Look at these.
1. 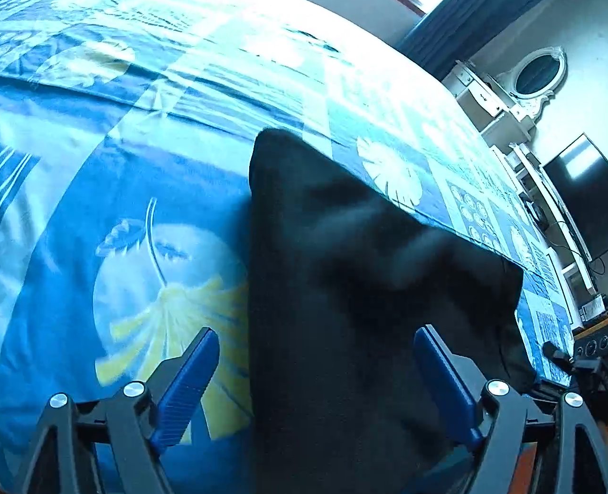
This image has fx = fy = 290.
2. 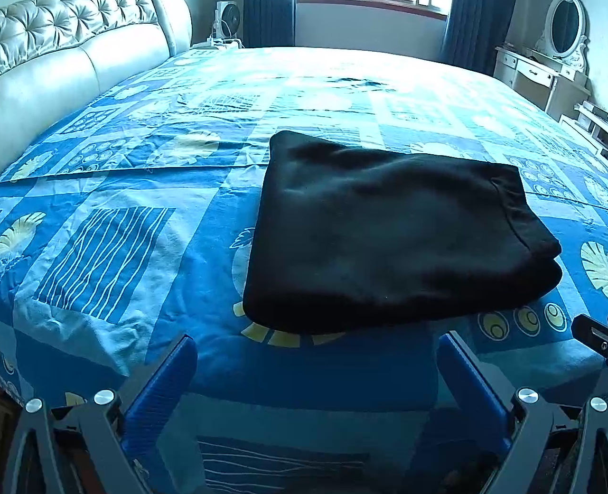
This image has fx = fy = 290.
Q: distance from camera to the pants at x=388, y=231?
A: 23.5 cm
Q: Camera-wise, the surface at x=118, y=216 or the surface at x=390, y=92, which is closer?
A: the surface at x=118, y=216
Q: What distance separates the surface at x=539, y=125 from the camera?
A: 70.4 cm
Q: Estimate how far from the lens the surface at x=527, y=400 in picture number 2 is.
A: 5.7 cm
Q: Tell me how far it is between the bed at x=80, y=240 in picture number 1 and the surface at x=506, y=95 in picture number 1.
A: 317.8 cm
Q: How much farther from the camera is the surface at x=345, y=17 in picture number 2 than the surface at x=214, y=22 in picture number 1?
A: 185.8 cm
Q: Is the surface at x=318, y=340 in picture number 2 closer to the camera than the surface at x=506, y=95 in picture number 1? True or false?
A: true
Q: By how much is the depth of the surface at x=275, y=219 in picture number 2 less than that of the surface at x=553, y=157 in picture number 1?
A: 130.8 cm
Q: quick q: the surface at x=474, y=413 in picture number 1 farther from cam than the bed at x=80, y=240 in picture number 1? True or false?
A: false
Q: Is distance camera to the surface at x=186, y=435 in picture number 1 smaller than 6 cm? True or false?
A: false
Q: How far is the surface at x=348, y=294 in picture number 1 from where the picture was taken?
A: 19.0 cm
